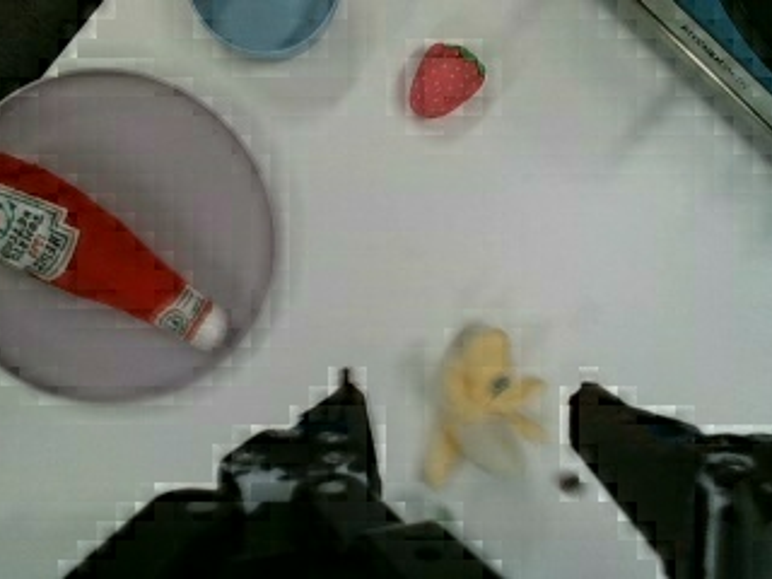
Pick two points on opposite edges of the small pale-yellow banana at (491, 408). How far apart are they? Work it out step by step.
Real size ≈ 10.8 cm
Edge pixels: (480, 470), (505, 332)
Size in the image = √((505 − 480)² + (470 − 332)²) = 140 px
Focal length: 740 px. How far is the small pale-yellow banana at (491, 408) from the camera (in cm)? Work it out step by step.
Depth = focal length × real size ÷ size in the image = 740 × 10.8 ÷ 140 = 57.1 cm
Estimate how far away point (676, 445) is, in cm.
13.5
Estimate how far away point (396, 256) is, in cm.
57.8
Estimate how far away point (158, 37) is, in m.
0.59
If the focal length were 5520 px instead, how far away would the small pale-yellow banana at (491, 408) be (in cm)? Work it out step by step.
Depth = focal length × real size ÷ size in the image = 5520 × 10.8 ÷ 140 = 425.8 cm
